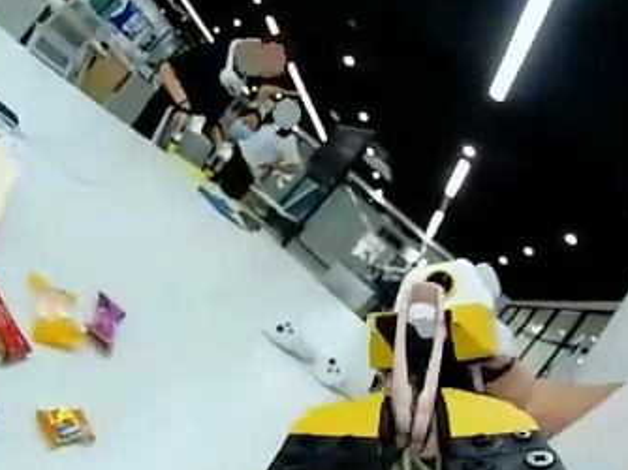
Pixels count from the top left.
Q: Tell me the distance from the camera to the point at <623, 337>. A rough figure will do.
A: 2.2 metres.
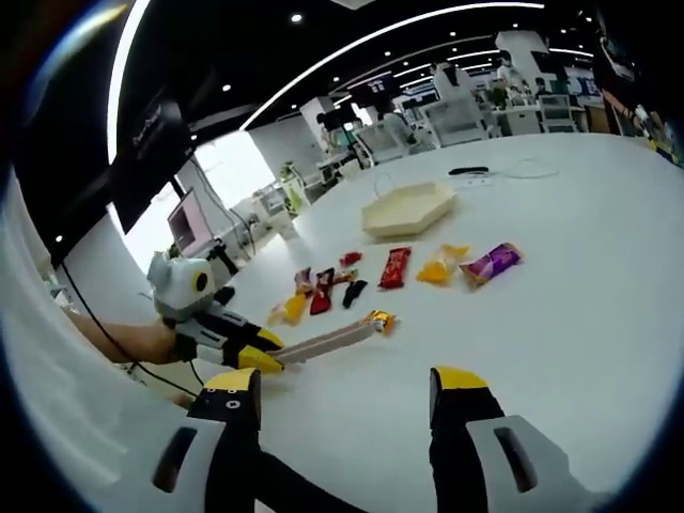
Q: Tell me the distance from the camera to the point at <187, 169>. A rough figure will do.
A: 3.7 metres.
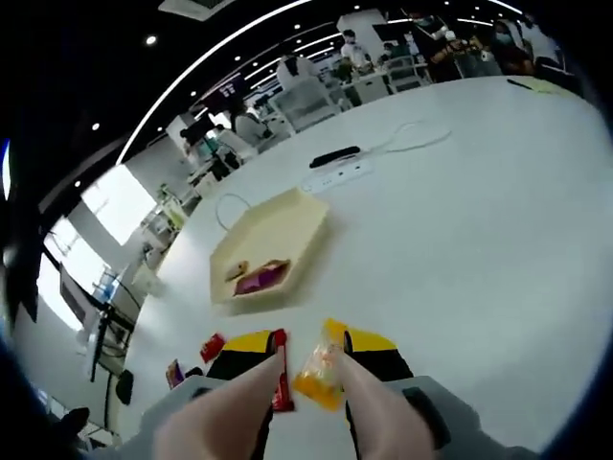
Q: Tell me the distance from the camera to the point at <165, 310>. A rough figure will do.
A: 0.4 metres.
